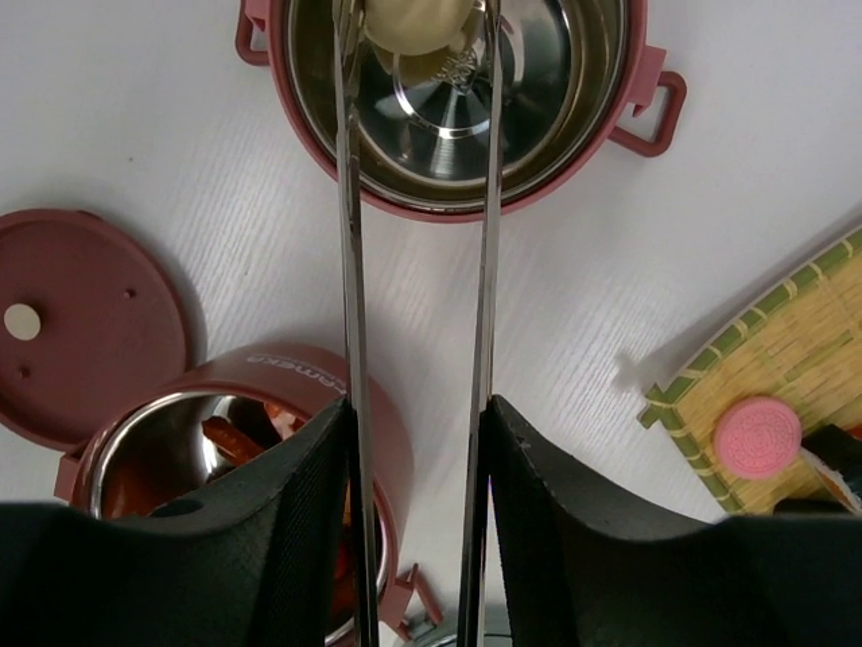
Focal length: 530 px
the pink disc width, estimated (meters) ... 0.04
